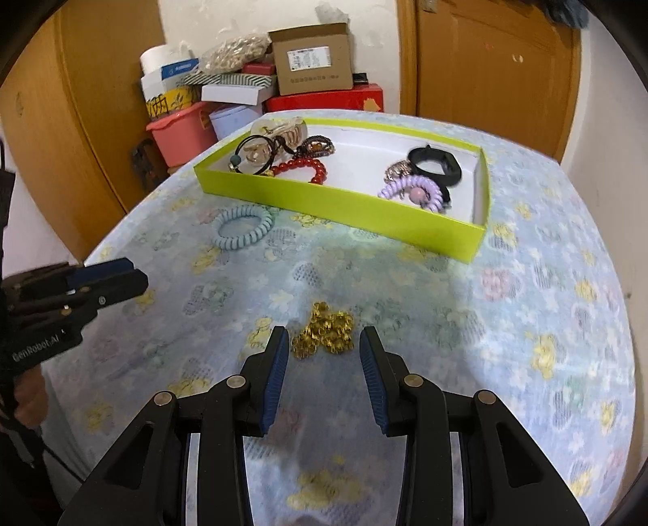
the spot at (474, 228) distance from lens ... 5.1 in
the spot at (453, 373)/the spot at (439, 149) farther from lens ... The spot at (439, 149)
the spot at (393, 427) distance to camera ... 2.5 in
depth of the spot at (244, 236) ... 7.2 in
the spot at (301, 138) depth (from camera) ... 11.3 in
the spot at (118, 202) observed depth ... 24.1 in
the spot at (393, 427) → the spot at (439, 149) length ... 10.4 in
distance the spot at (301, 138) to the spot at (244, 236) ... 7.0 in
